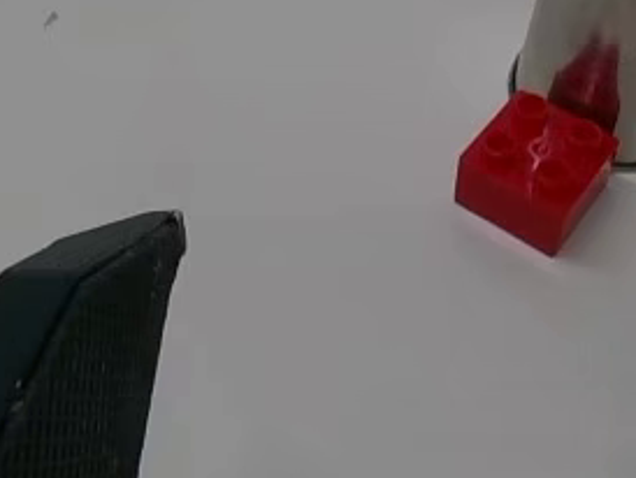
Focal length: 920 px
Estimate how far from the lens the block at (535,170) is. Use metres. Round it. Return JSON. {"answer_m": 0.21}
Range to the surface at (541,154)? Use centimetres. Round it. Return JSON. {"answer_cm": 21}
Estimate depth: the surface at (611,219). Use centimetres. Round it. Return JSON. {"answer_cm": 22}
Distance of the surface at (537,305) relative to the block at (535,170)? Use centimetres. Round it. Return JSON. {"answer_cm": 3}
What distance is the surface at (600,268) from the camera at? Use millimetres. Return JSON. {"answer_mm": 216}
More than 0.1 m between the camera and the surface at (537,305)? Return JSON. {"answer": true}
